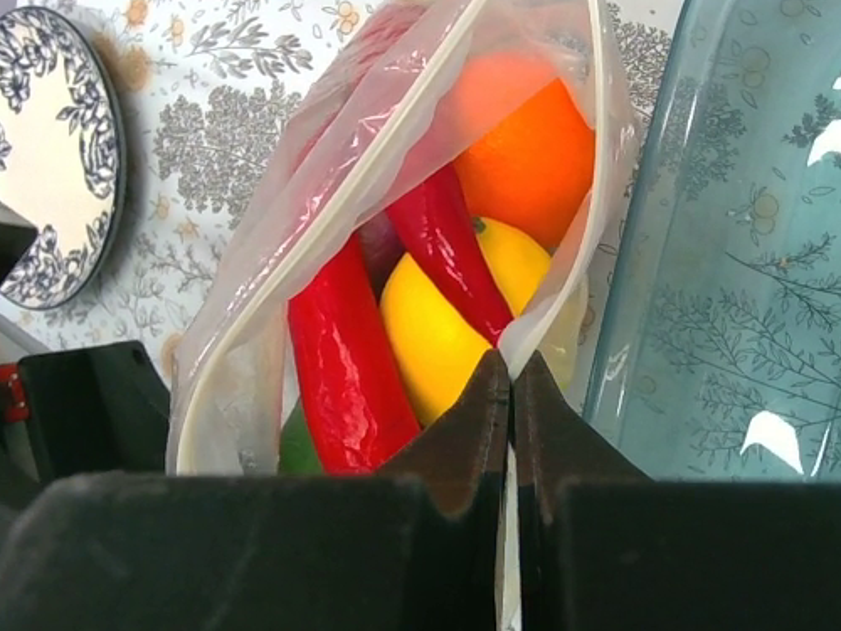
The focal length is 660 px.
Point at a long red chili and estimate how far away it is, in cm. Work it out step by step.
Location: (360, 421)
Edge pixels: (298, 373), (389, 344)
Apparent size = √((389 - 298)² + (373 - 344)²) = 96 px
Real size ≈ 2.7 cm
Distance = focal length × real size / apparent size = 660 × 2.7 / 96 = 18.6 cm
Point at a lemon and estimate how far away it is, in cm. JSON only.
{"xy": [439, 349], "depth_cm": 18.8}
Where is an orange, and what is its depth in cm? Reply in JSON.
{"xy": [525, 172], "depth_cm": 19.8}
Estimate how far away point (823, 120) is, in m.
0.258
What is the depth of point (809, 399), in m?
0.267
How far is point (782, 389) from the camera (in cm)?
27.1
